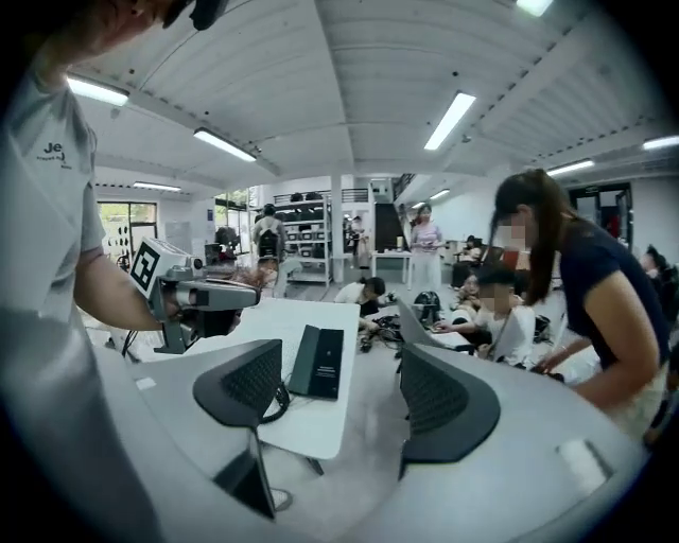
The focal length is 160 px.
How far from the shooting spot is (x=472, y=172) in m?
2.800

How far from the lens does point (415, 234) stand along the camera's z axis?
207.3 centimetres

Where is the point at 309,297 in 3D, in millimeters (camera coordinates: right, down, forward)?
(-579, 619, 2996)

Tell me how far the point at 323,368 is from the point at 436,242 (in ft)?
6.877

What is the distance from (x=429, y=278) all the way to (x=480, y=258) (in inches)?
81.39

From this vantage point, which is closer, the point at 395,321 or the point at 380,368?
the point at 380,368

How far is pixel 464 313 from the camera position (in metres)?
1.288

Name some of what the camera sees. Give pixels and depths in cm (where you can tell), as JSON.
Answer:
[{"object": "coiled cord", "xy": [279, 402]}, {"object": "telephone", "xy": [316, 363], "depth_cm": 37.6}]

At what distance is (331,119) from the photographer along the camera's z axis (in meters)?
1.889

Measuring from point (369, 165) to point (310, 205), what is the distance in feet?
5.544

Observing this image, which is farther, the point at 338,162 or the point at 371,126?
the point at 338,162

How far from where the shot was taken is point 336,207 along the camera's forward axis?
12.163 ft

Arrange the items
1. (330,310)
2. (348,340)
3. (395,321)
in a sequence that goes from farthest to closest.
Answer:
1. (395,321)
2. (330,310)
3. (348,340)

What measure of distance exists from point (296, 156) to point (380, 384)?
4.043 metres

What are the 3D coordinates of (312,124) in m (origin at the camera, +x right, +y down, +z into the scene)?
(-0.420, -2.175, 1.999)

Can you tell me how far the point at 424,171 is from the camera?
3.150m

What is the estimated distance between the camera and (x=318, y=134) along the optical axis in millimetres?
2284

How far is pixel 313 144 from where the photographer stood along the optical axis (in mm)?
2619
